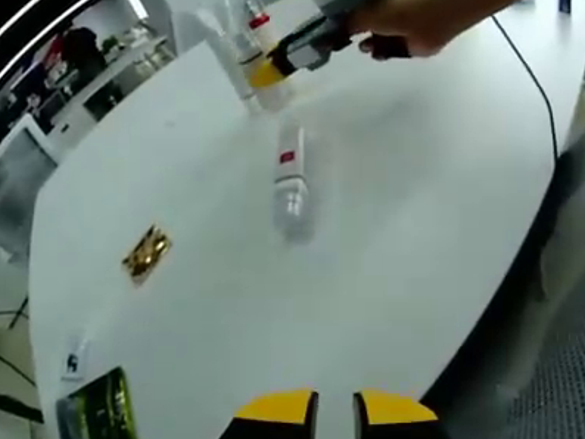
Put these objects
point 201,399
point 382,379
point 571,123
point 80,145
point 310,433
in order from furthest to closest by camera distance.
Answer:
point 80,145
point 571,123
point 201,399
point 382,379
point 310,433

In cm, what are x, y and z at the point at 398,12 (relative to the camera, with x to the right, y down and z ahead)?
(8.7, -18.8, 22.3)

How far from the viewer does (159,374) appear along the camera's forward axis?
0.770 ft

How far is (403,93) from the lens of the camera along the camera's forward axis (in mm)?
352

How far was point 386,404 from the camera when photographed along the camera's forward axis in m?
0.089

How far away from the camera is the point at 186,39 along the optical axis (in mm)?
1489

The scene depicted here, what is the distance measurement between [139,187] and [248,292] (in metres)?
0.303

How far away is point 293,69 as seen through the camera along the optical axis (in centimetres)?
31.1

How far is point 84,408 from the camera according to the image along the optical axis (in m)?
0.236

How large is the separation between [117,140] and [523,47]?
2.814 feet

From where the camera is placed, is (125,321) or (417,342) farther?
(125,321)

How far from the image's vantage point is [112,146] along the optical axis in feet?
2.137

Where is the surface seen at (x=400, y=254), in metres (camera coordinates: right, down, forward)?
(0.081, 0.025, 0.225)

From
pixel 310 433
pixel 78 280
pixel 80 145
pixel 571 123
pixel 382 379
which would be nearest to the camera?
pixel 310 433

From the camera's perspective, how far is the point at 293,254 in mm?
261

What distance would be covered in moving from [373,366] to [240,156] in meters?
0.289

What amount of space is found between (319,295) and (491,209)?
0.156 meters

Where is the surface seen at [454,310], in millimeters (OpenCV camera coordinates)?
(108, 59, 183)

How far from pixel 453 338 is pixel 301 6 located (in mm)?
1059

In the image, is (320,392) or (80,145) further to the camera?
(80,145)

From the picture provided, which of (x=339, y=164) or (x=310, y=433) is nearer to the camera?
(x=310, y=433)

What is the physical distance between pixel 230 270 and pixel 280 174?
97mm

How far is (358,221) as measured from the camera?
25.6 centimetres
